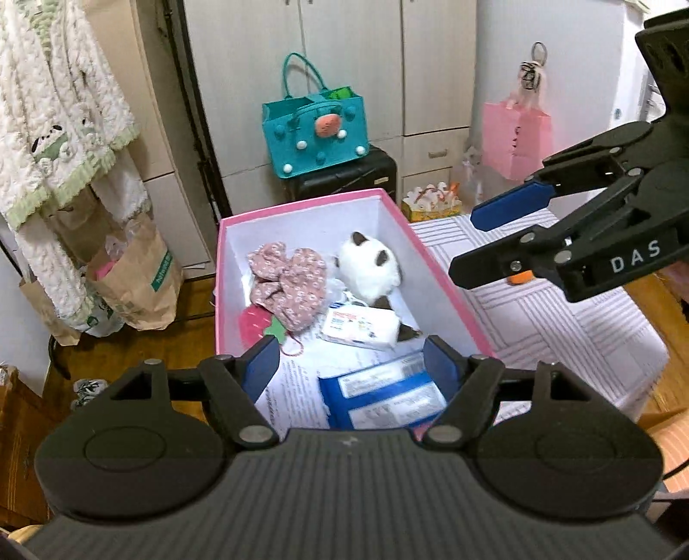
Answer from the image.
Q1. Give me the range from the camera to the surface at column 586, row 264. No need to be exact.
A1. Roughly 8cm

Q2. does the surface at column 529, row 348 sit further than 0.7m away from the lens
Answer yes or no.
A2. No

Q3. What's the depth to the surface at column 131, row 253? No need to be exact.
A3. Roughly 83cm

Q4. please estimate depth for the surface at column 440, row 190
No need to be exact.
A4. Roughly 131cm

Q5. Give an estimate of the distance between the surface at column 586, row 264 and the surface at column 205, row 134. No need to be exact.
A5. Roughly 106cm

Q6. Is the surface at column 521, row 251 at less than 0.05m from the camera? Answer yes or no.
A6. No

